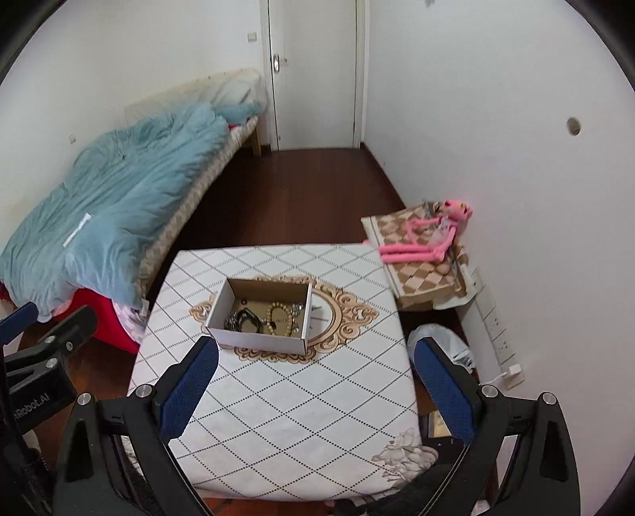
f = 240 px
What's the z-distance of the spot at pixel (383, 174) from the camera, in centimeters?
About 179cm.

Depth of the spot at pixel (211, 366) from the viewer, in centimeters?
About 10cm.

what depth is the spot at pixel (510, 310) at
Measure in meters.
About 0.56m.

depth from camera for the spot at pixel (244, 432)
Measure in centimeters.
About 33cm.

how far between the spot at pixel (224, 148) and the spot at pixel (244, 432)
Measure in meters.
About 1.41m.

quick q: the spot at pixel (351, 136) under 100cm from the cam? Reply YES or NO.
NO.

